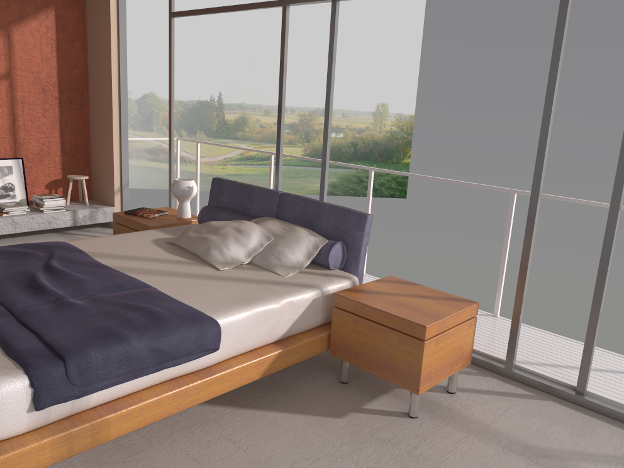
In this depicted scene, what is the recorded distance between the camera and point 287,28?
14.8ft

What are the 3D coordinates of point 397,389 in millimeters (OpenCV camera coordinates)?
(510, 925, 3320)

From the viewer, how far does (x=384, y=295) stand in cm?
324

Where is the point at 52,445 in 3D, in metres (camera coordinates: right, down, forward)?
(-1.02, 0.83, 2.18)

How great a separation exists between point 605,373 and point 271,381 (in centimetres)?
210

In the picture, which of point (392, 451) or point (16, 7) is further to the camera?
point (16, 7)

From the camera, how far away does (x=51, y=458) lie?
2189 millimetres

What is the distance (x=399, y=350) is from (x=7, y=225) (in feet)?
15.4

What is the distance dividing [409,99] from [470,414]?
2190 centimetres

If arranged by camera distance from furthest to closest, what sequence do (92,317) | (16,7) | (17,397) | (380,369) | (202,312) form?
(16,7), (380,369), (202,312), (92,317), (17,397)

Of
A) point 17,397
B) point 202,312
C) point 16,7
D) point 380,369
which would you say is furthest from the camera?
point 16,7

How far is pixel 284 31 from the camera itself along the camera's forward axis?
14.7 feet

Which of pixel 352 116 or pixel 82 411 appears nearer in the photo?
pixel 82 411

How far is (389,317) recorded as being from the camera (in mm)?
2978

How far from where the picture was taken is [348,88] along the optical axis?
23.3m

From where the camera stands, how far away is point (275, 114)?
76.0 feet

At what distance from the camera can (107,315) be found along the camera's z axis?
8.62 ft

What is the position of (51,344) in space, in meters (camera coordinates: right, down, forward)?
(-1.08, 0.46, 2.31)

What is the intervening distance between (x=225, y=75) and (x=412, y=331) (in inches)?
837

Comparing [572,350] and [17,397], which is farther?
[572,350]

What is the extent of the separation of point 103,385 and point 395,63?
2275cm

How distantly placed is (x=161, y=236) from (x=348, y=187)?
66.7 feet

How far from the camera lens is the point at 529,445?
112 inches
